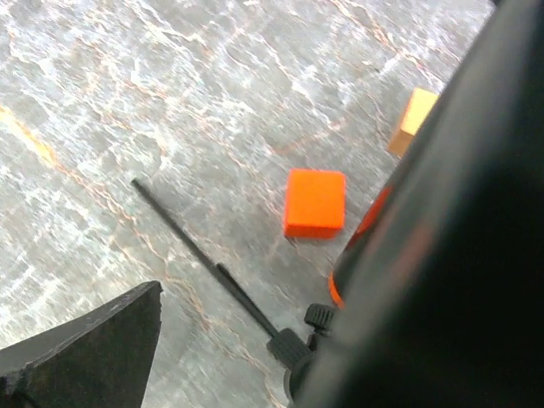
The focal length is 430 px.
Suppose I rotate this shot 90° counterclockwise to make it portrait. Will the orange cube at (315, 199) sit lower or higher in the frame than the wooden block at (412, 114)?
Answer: Lower
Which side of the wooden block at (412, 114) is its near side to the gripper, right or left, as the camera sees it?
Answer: Left
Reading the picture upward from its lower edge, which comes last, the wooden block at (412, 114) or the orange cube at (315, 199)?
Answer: The wooden block
